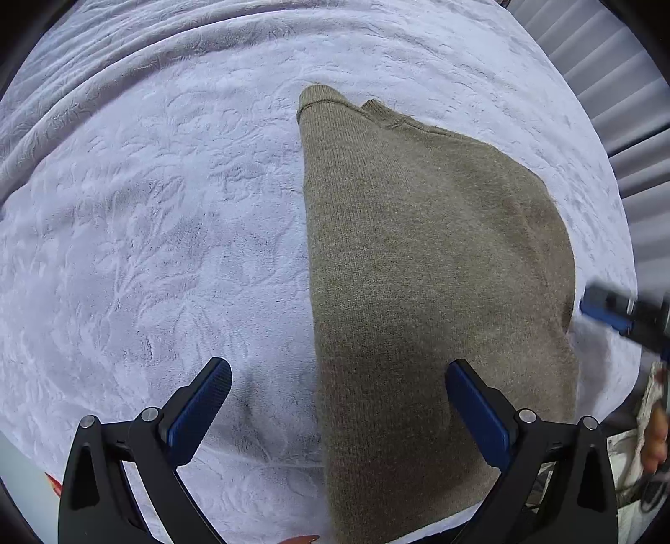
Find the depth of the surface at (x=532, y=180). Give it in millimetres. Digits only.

173

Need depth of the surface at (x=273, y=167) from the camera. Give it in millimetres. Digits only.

172

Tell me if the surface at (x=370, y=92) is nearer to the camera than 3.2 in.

no

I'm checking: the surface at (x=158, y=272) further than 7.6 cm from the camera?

yes

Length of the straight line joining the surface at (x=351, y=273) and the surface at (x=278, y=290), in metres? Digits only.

0.062

